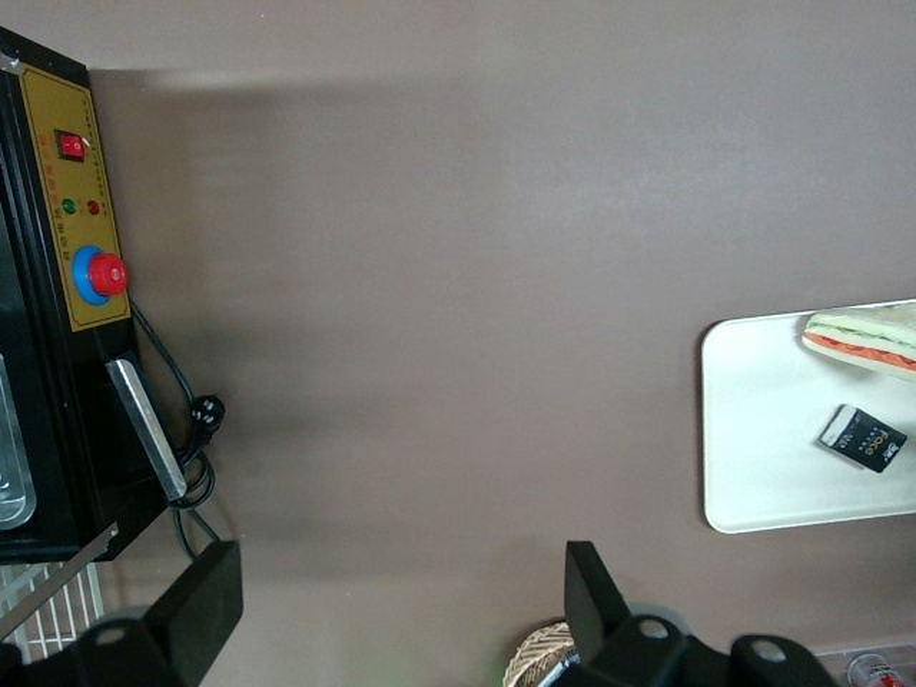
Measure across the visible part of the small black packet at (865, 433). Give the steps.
Physical size ≈ 5.2 cm
Opposite edges: (851, 459), (874, 418)
Size in the image = √((874 − 851)² + (459 − 418)²) = 47 px
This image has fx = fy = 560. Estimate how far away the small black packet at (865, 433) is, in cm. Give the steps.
Distance from the camera = focal length × physical size ÷ size in the image = 560 × 5.2 ÷ 47 = 62.0 cm
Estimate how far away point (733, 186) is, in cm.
58.7
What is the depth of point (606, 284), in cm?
60.4
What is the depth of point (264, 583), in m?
0.665
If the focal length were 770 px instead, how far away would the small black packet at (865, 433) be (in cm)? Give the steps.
Distance from the camera = focal length × physical size ÷ size in the image = 770 × 5.2 ÷ 47 = 85.2 cm
